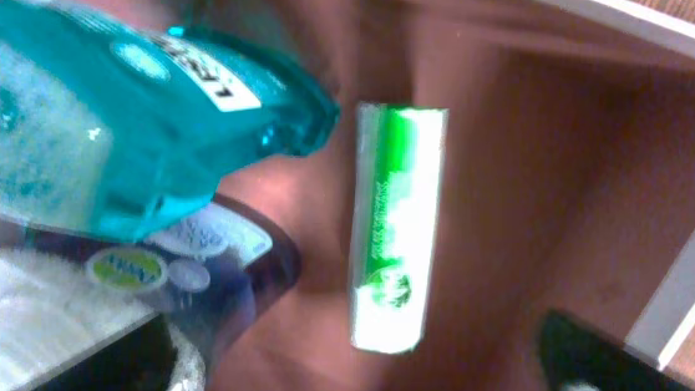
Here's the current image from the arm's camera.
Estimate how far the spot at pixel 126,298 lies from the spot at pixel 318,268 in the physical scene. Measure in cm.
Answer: 11
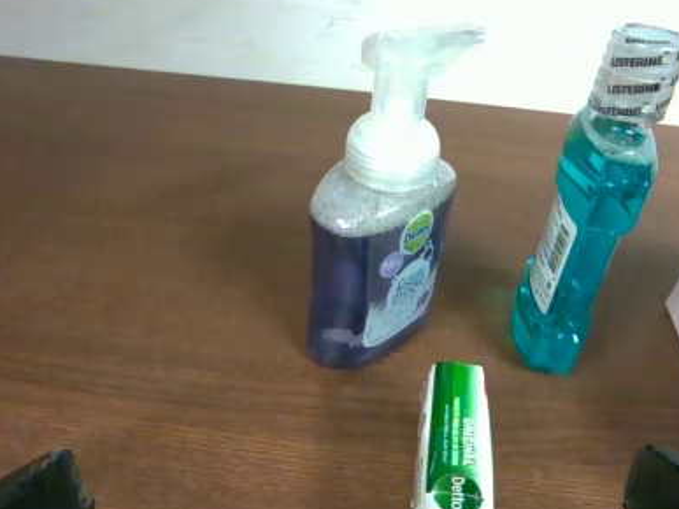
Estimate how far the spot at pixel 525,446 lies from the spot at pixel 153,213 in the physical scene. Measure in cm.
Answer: 30
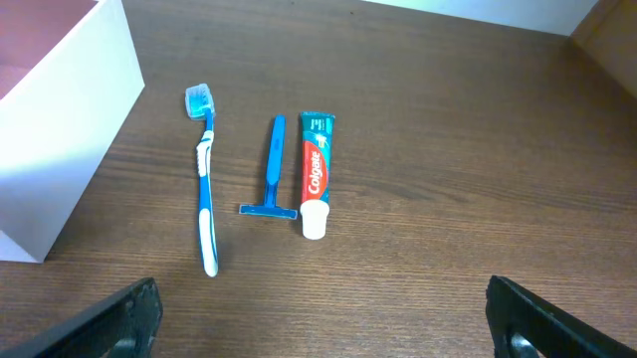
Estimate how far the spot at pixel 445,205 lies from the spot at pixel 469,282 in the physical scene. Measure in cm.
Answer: 7
